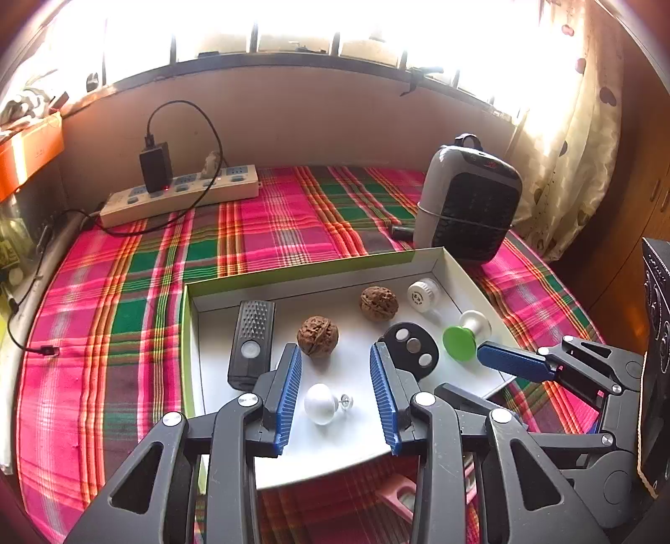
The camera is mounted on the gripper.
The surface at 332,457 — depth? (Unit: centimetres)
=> Estimated at 13.6 cm.
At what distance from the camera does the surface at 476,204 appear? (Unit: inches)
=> The depth is 8.9 in.
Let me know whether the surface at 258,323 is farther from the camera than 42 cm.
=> no
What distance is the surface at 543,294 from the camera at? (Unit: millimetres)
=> Maybe 280 mm.
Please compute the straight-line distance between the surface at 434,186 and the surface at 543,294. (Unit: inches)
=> Somewhere around 9.2 in.
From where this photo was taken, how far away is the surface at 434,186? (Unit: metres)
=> 0.228 m.
